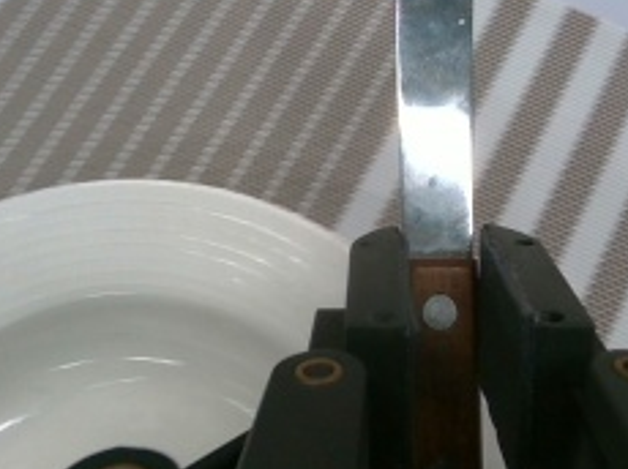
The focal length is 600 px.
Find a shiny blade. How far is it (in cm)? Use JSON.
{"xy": [432, 1], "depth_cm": 9.3}
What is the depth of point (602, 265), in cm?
18.3
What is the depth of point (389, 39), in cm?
20.6
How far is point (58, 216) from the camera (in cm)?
15.8
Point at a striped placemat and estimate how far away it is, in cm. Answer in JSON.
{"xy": [176, 58], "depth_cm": 20.7}
